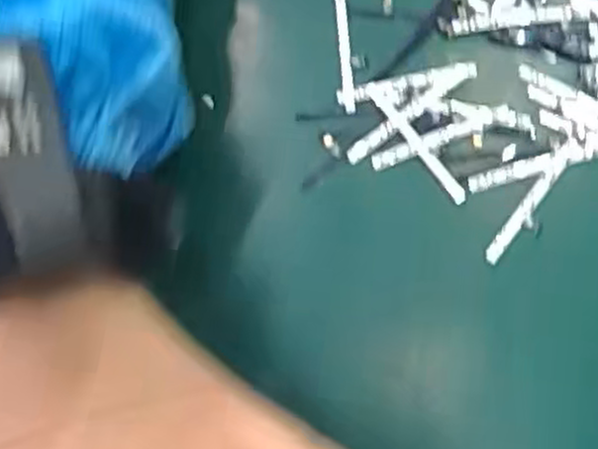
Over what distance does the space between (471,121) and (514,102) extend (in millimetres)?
20

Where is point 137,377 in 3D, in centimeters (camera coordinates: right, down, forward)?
(-4.4, 4.1, 22.8)

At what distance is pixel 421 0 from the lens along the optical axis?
327 millimetres

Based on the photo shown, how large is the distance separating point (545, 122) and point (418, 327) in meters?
0.10

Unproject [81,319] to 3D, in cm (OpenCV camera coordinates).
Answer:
(-6.0, 2.5, 22.8)

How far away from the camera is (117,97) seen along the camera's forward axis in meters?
0.24

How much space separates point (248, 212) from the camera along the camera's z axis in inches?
12.28

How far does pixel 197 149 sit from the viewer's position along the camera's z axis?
0.32 metres

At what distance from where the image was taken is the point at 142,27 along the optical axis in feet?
0.81

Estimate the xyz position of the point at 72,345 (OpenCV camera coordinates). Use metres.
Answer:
(-0.061, 0.032, 0.226)

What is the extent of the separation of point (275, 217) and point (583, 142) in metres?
0.13

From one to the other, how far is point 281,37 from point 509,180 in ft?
0.38

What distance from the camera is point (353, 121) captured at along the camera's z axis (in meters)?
0.32

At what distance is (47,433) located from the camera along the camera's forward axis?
22.0cm

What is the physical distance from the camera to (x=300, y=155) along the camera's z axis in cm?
31.4

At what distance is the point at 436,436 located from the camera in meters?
0.29
